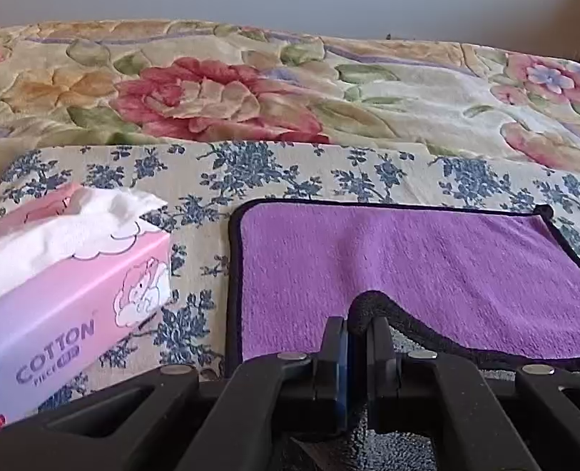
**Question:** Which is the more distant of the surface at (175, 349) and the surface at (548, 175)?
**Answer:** The surface at (548, 175).

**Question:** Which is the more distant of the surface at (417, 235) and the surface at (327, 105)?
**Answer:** The surface at (327, 105).

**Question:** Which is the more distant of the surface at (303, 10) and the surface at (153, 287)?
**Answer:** The surface at (303, 10).

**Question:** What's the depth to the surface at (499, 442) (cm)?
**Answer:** 6.8 cm.

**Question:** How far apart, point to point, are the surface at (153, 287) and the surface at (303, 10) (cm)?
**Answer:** 144.7 cm.

